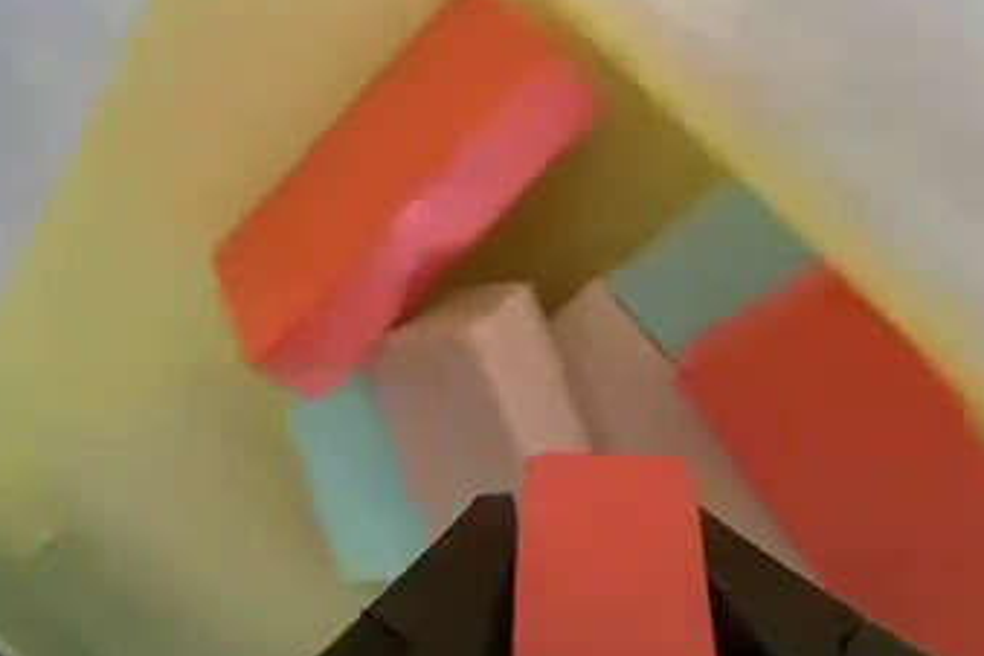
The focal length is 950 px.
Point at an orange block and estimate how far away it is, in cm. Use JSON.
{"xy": [843, 428], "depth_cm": 13.0}
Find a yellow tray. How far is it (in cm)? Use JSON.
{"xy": [161, 471], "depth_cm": 21.6}
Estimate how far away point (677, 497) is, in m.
0.084
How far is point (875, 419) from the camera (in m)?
0.128
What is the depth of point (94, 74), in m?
0.186
